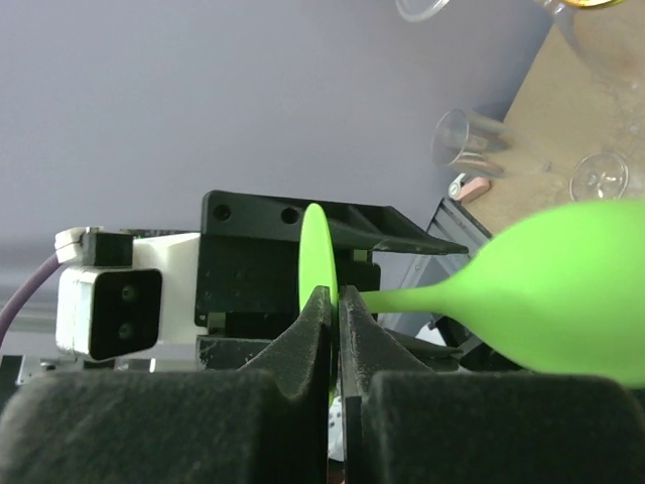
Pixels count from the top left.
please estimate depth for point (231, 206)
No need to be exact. 8 in.
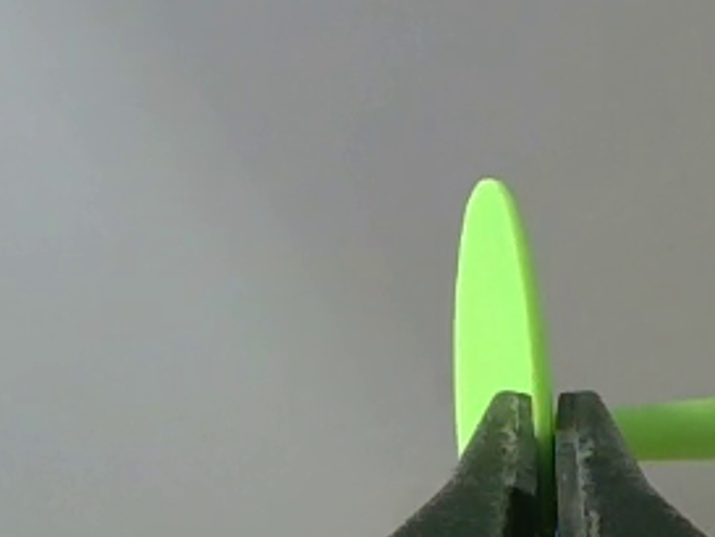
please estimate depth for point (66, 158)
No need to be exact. 22 in.
